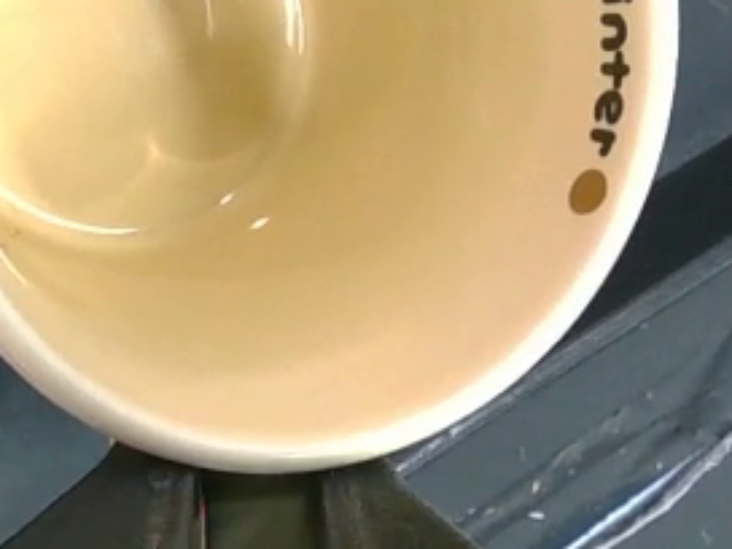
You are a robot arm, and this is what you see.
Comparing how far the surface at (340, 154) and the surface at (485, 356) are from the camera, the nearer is the surface at (485, 356).
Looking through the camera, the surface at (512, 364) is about 11cm away.
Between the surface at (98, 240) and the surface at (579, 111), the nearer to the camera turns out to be the surface at (579, 111).
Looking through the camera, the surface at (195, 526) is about 10cm away.
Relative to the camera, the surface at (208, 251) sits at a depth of 15cm.
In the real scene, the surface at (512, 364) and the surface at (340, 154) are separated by 5cm, point to point.
